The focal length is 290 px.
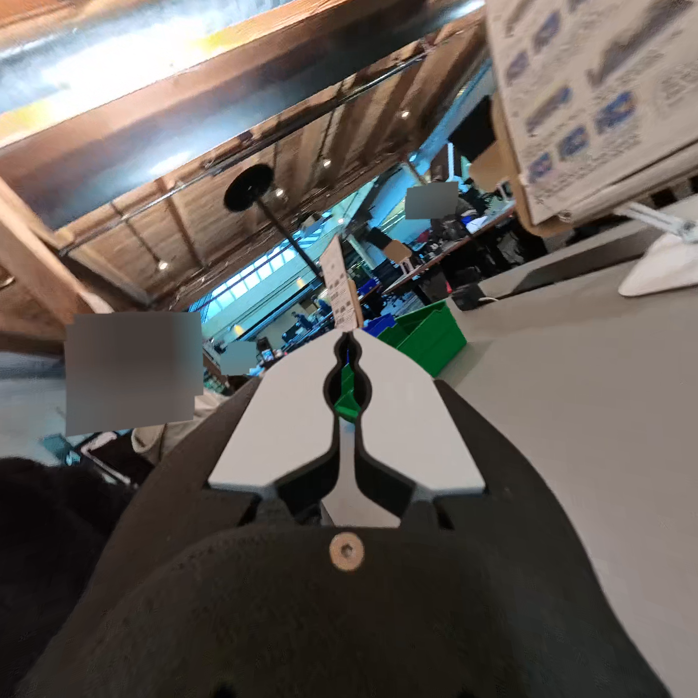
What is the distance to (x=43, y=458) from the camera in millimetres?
3366

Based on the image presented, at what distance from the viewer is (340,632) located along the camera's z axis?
42mm

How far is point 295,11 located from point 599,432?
338.2cm

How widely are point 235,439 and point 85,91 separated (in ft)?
8.798

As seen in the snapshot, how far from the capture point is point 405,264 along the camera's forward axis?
3068 millimetres

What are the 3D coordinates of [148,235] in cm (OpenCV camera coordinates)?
(-289.0, -163.0, 421.4)

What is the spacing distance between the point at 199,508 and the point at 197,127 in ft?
9.360

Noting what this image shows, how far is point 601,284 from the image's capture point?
1.494ft

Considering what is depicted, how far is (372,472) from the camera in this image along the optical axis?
0.071 metres

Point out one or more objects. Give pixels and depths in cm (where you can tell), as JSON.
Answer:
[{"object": "blue bin", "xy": [381, 325]}, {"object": "printed cardboard box", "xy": [604, 94], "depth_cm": 30.5}, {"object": "thin printed card", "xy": [338, 287], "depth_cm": 145.7}, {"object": "grey table", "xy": [566, 415], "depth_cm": 30.1}]

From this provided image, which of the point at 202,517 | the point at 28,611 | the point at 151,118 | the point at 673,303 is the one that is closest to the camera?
the point at 202,517

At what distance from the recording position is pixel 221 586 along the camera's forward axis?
4.6 cm

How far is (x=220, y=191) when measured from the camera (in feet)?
14.512

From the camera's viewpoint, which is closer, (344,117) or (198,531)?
(198,531)

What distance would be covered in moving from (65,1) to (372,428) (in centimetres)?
253.4

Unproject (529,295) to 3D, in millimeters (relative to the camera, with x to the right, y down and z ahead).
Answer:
(373, -112, 607)

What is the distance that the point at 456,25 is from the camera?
4.651m

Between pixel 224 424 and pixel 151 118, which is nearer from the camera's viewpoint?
pixel 224 424
